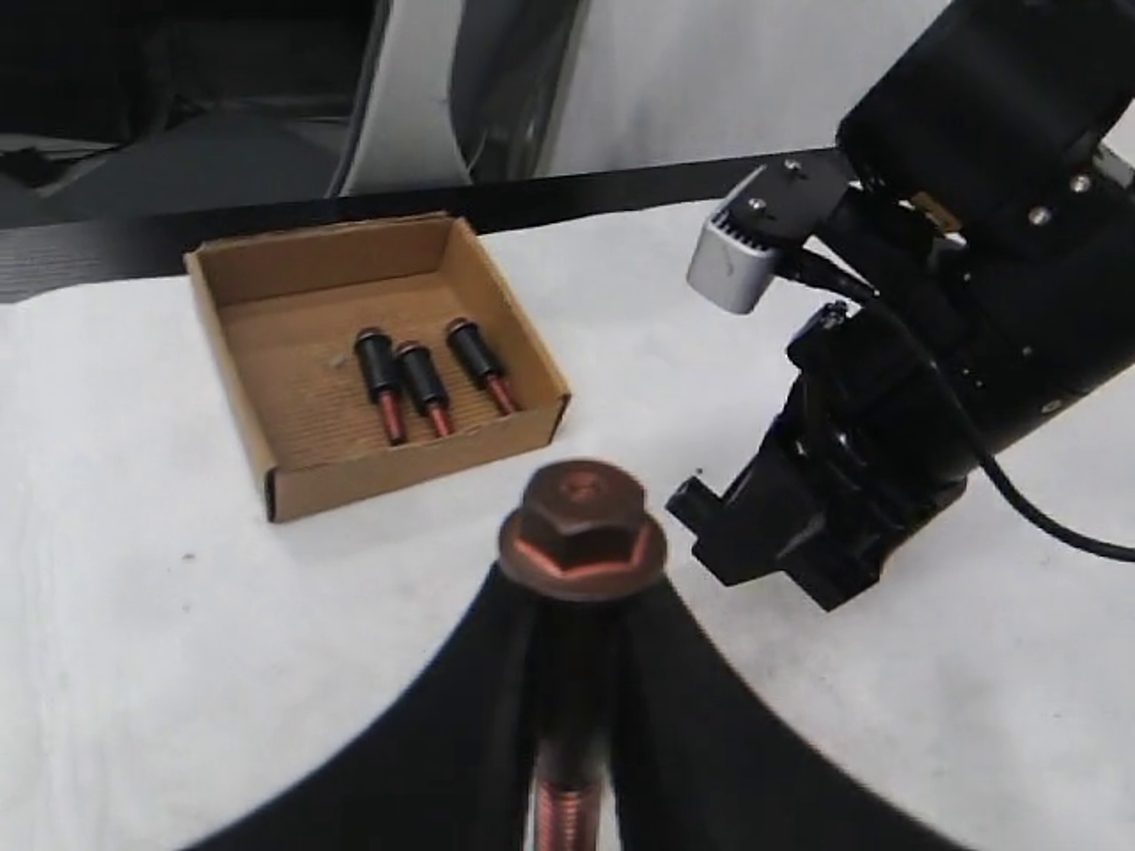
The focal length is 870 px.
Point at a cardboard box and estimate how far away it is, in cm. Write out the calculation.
Location: (286, 300)
Endpoints: (225, 389), (516, 303)
Apparent size = √((516 − 225)² + (389 − 303)²) = 303 px
Physical size ≈ 15.9 cm
Depth = focal length × physical size ÷ apparent size = 870 × 15.9 ÷ 303 = 45.7 cm
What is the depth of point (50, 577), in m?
0.37
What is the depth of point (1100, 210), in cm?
24.3
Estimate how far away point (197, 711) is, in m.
0.34
